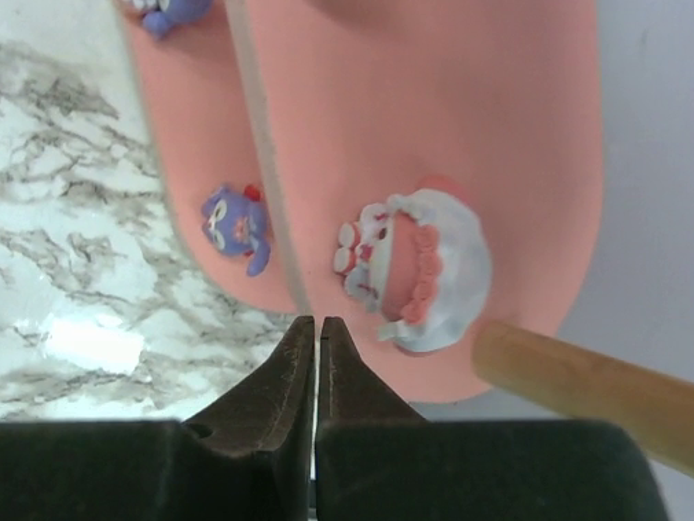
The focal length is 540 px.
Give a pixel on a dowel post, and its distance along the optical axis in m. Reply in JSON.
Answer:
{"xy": [613, 384], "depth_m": 0.195}

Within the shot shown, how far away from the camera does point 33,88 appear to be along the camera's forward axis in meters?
0.308

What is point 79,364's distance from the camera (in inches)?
13.59

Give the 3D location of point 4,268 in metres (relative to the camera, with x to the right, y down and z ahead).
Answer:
(-0.203, 0.005, 0.315)

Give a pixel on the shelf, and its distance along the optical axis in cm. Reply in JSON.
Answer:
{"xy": [448, 88], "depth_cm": 21.8}

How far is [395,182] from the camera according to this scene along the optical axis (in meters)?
0.213

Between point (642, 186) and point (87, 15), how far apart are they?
416mm

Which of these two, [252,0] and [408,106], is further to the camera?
[408,106]

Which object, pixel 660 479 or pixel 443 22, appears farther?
pixel 660 479

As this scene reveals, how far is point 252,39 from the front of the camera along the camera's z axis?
175mm

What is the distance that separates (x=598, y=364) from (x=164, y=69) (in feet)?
0.912

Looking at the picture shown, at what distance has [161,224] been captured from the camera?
35.8 cm

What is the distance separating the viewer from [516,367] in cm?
22.9

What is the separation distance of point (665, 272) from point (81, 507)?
43.6 cm

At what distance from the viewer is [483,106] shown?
229 mm

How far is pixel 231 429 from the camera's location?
0.245ft

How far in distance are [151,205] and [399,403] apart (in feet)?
1.003

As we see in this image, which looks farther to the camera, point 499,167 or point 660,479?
point 660,479

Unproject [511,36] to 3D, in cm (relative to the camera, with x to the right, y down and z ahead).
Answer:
(7.1, -9.6, 23.0)

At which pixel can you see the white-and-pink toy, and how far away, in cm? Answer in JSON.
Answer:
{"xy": [421, 267], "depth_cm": 15.9}
